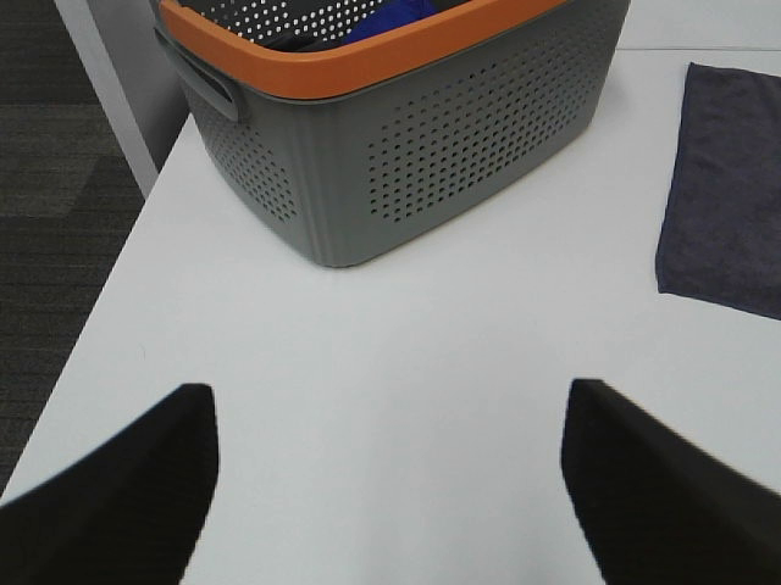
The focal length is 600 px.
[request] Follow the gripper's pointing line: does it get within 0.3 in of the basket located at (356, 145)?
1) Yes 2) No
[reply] 2
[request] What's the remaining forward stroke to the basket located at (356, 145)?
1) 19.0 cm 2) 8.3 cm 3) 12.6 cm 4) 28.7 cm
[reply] 4
